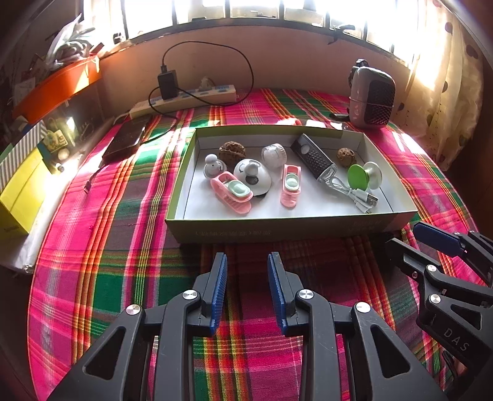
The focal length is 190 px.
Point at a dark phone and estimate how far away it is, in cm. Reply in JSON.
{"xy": [125, 140], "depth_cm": 26.8}
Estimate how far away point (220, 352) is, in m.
0.107
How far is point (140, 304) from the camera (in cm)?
12.6
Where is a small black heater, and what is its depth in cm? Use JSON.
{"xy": [373, 99], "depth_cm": 25.3}
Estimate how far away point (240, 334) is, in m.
0.116
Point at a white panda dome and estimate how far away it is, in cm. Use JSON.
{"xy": [252, 176], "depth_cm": 18.5}
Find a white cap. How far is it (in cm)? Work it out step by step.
Position in the image: (273, 156)
Endpoints: (262, 160), (286, 154)
Apparent span = sqrt((286 - 262)^2 + (160 - 154)^2) = 25 px
Physical span: about 2.8 cm
Distance = focal length * physical span / apparent span = 190 * 2.8 / 25 = 21.3 cm
